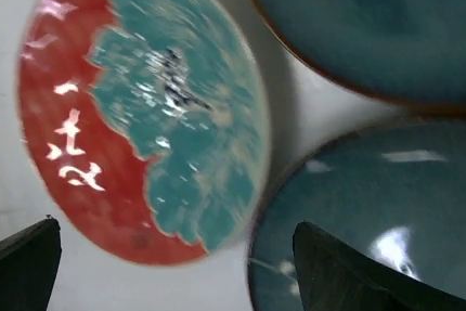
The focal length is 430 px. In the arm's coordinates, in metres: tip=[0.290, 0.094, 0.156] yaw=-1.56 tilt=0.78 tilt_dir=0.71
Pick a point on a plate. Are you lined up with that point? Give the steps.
Plate: at (142, 101)
Where the gripper would land if it went straight down: (304, 151)
Gap right in the image ≈ -0.114 m
Gap up in the image ≈ 0.023 m
Image right, in the arm's axes = (cos(yaw), sin(yaw)) = (cos(-1.56), sin(-1.56)) = (0.011, -1.000)
Image up, in the arm's axes = (-sin(yaw), cos(yaw)) = (1.000, 0.011)
Move = gap right * image right + gap up * image up = -0.114 * (0.011, -1.000) + 0.023 * (1.000, 0.011) = (0.022, 0.114) m
New position = tip + move = (0.290, 0.094) + (0.022, 0.114) = (0.312, 0.208) m
Distance to move = sqrt(0.022^2 + 0.114^2) = 0.116 m
Lined up (within 0.02 m)? 0.116 >= 0.02, so no
